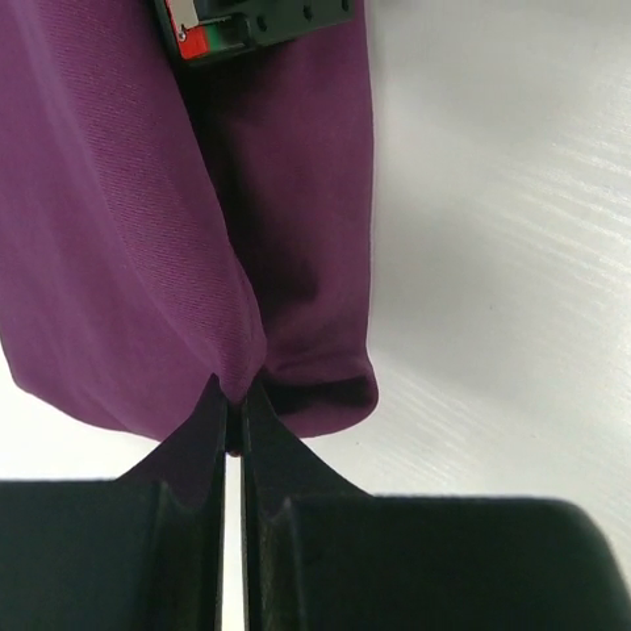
**Question:** Is the arm lined up on the purple cloth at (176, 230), give or take 1.1 inches?
**Answer:** nope

**Question:** How much further along its pointing direction must the tool tip go to reach the level of the purple cloth? I need it in inches.
**Answer:** 0.8 inches

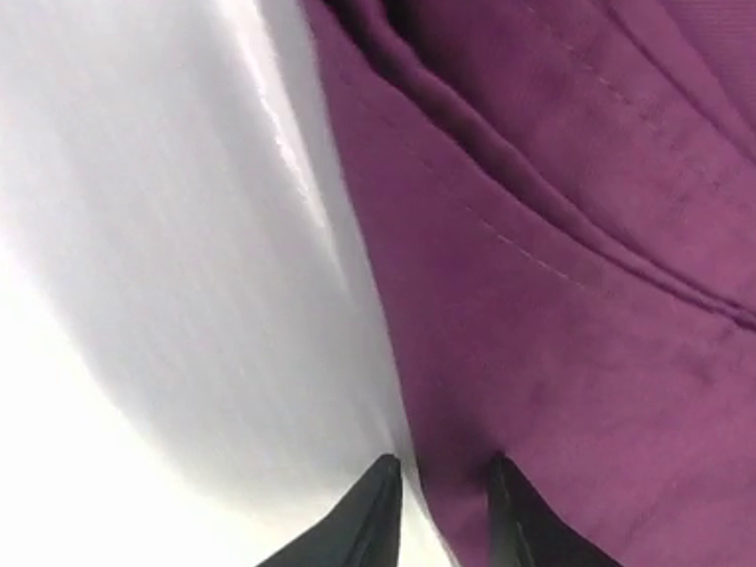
**Question:** Is the arm lined up on the purple cloth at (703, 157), give or take 1 inch?
**Answer:** nope

**Question:** How much further along its pointing direction must the tool tip go to reach the level of the purple cloth? I need it in inches.
**Answer:** 1.1 inches

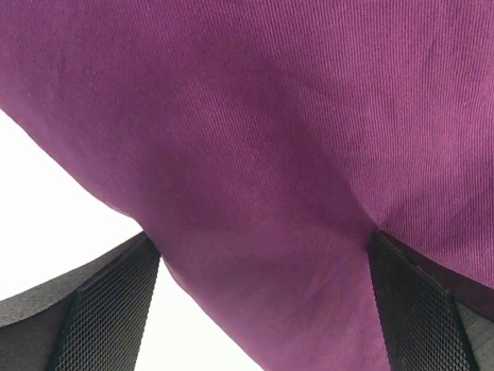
**Question:** Is the arm lined up on the purple cloth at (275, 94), give or take 1.3 inches?
**Answer:** nope

**Question:** How much further along its pointing direction must the tool tip go to reach the level of the purple cloth? I need it in inches.
**Answer:** 0.6 inches

